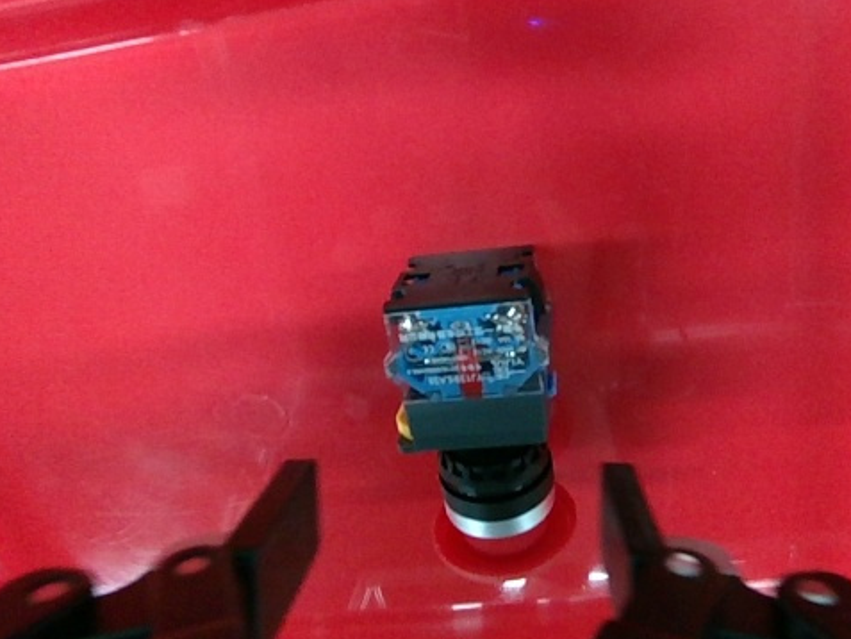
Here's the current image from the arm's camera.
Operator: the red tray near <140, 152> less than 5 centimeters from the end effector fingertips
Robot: no
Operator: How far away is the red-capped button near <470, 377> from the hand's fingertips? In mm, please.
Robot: 31 millimeters
